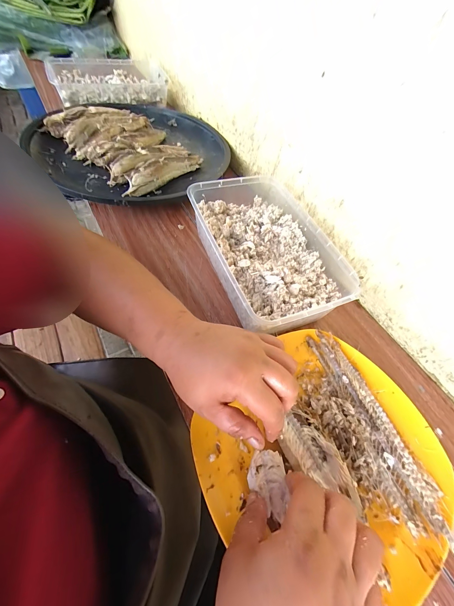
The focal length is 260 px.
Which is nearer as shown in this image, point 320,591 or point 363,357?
point 320,591

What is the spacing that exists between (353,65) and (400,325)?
33.0 centimetres

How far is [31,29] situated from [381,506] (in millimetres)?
1343

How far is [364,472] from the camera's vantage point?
0.27 m

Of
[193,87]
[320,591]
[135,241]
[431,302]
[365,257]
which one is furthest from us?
[193,87]

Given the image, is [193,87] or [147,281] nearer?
[147,281]

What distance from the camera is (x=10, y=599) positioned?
0.14 meters

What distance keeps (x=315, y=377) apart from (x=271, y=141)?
0.40m

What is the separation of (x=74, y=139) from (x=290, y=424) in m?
0.60

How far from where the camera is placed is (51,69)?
0.58 meters

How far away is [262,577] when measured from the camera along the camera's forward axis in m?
0.16

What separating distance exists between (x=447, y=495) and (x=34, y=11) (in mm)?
1396

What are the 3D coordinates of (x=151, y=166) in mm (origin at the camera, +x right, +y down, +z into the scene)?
(-130, -233, 440)

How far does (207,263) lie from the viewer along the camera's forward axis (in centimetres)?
40.7

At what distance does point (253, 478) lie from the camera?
0.25 m

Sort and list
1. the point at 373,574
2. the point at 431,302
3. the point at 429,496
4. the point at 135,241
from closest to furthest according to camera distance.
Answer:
1. the point at 373,574
2. the point at 429,496
3. the point at 431,302
4. the point at 135,241

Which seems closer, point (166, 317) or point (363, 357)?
point (166, 317)

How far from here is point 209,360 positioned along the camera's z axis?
21.9 cm

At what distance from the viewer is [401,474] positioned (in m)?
0.26

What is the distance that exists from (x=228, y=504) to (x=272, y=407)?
109mm

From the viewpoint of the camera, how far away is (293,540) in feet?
0.56

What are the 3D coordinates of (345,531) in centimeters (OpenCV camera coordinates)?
(8.4, 16.2, 18.2)

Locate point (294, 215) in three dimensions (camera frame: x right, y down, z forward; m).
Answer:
(0.104, -0.133, 0.393)
